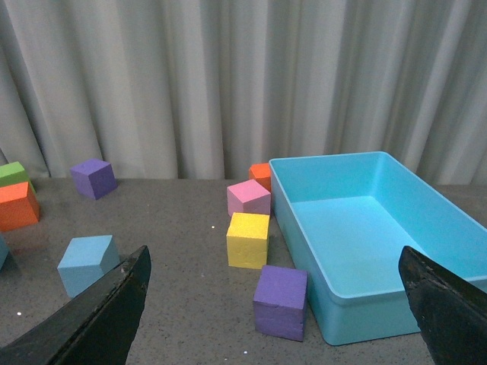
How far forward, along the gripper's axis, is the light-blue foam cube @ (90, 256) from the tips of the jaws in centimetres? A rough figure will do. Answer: 23
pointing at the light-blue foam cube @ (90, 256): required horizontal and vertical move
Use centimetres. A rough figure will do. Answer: left: 22, down: 22
